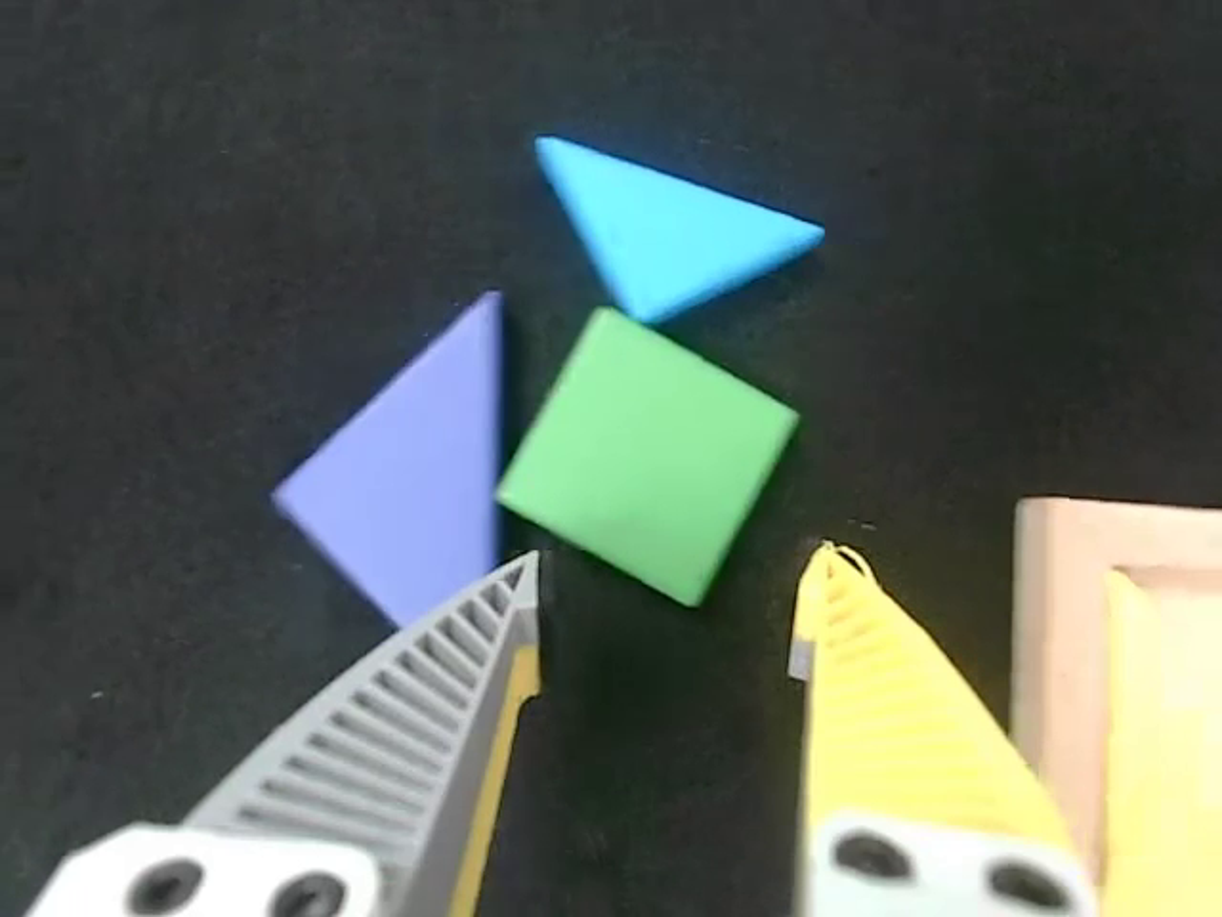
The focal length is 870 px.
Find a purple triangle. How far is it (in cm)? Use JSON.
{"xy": [411, 480], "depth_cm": 13.1}
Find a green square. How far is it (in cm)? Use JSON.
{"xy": [648, 453], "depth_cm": 13.2}
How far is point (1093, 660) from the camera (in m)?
0.135
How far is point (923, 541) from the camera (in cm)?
14.1
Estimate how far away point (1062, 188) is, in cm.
14.6
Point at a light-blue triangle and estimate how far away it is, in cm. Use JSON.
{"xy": [669, 230], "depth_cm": 13.6}
